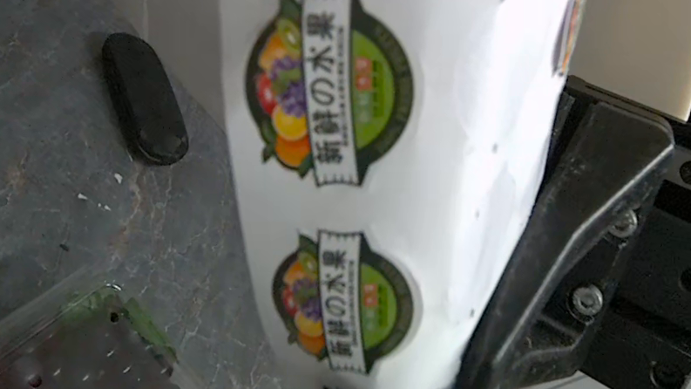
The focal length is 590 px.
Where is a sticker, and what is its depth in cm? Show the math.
Position in the image: (328, 78)
Edge pixels: (291, 169), (363, 9)
Apparent size = √((363 − 291)² + (169 − 9)²) = 175 px
True size ≈ 2.2 cm
Distance from the camera = focal length × true size / apparent size = 590 × 2.2 / 175 = 7.4 cm
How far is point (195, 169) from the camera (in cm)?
66.5
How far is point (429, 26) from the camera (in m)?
0.063
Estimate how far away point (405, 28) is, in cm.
6.3
